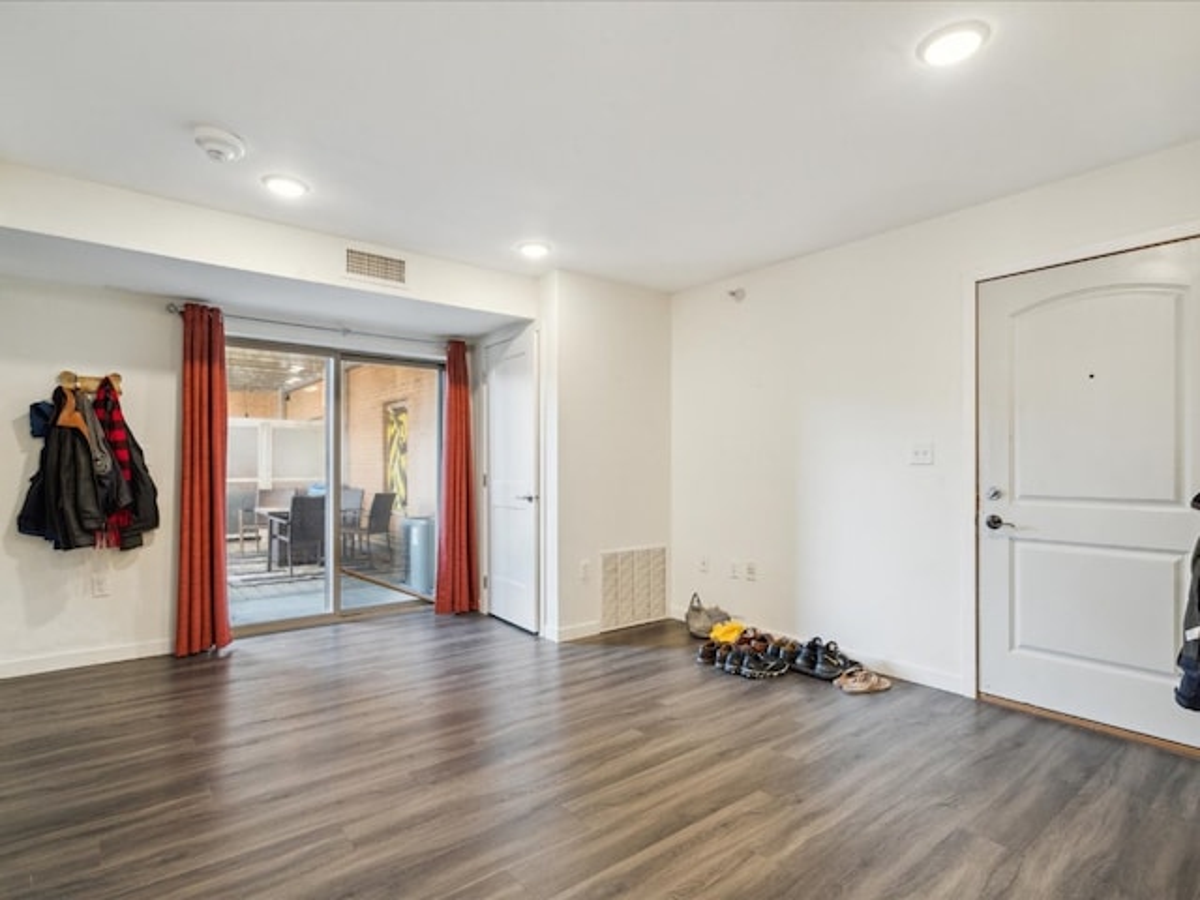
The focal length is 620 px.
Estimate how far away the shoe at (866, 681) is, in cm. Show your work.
Edge pixels: (833, 684), (890, 679)
Physical size parallel to the image plane ≈ 31.1 cm
Size in the image = √((890 - 833)² + (684 - 679)²) = 57 px
Distance = focal length × physical size / size in the image = 620 × 31.1 / 57 = 338.3 cm
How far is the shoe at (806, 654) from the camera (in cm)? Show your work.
Edge pixels: (814, 637), (802, 674)
Physical size parallel to the image plane ≈ 22.6 cm
Size in the image = √((814 - 802)² + (674 - 637)²) = 39 px
Distance = focal length × physical size / size in the image = 620 × 22.6 / 39 = 359.3 cm
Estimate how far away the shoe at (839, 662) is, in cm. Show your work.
Edge pixels: (812, 667), (862, 666)
Physical size parallel to the image plane ≈ 28.7 cm
Size in the image = √((862 - 812)² + (667 - 666)²) = 50 px
Distance = focal length × physical size / size in the image = 620 × 28.7 / 50 = 355.9 cm
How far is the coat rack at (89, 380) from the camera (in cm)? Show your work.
Edge pixels: (56, 380), (121, 384)
Physical size parallel to the image plane ≈ 39.0 cm
Size in the image = √((121 - 56)² + (384 - 380)²) = 65 px
Distance = focal length × physical size / size in the image = 620 × 39.0 / 65 = 372.0 cm
